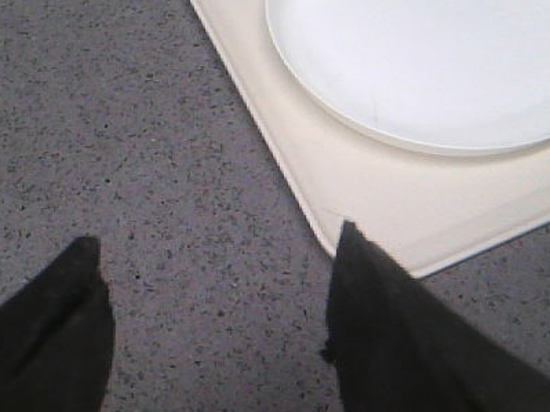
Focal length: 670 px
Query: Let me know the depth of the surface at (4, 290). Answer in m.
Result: Roughly 0.293 meters.
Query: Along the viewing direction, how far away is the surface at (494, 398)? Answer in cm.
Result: 7.5 centimeters.
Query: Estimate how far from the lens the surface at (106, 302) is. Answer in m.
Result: Close to 0.116 meters.
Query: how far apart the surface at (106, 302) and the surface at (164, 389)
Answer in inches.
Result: About 6.7 inches, straight-line.
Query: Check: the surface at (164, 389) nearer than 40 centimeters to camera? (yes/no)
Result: Yes
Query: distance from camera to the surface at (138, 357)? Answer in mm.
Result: Close to 280 millimeters.
